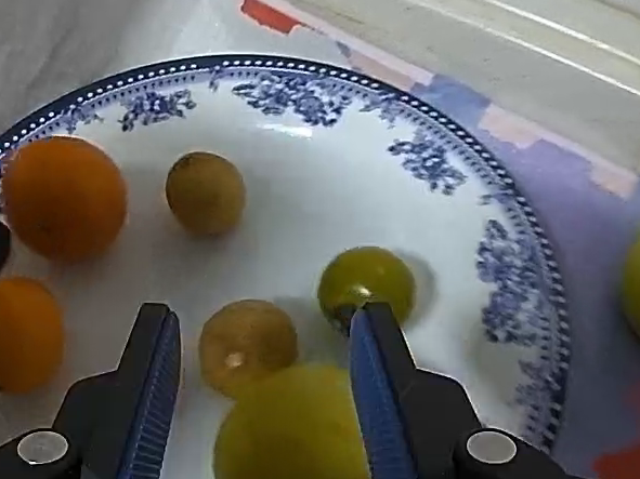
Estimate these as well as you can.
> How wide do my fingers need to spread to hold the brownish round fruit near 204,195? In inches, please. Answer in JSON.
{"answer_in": 1.0}
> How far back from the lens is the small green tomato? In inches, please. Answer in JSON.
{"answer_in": 7.0}
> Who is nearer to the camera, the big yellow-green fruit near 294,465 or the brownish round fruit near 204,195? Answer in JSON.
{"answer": "big yellow-green fruit"}
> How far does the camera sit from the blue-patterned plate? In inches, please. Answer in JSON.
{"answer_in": 7.6}
